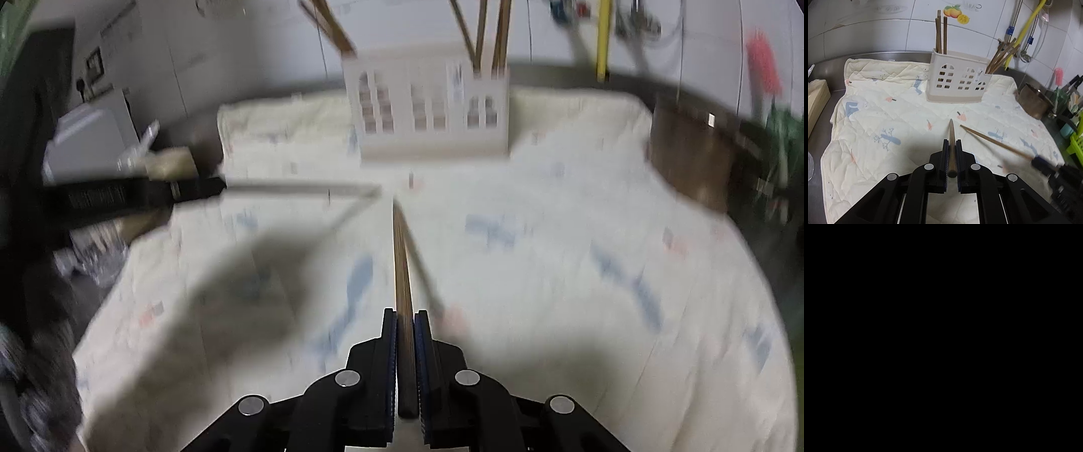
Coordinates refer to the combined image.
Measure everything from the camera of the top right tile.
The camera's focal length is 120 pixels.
The distance between the camera and the metal pot at x=1033, y=101 comes out to 38.7 cm.
The distance between the camera and the cream utensil holder at x=957, y=80 comes out to 32.0 cm.
The distance between the camera and the quilted cloth at x=883, y=113 comes out to 27.1 cm.
The distance between the camera and pixel x=929, y=54 comes out to 36.4 cm.
The distance between the camera and pixel x=956, y=119 comes out to 31.2 cm.
The distance between the camera and pixel x=1041, y=35 comes out to 41.3 cm.
The direct distance between pixel x=1041, y=35 and the quilted cloth at x=883, y=113 works out to 83.7 cm.
The distance from the camera to pixel x=991, y=111 is 37.7 cm.
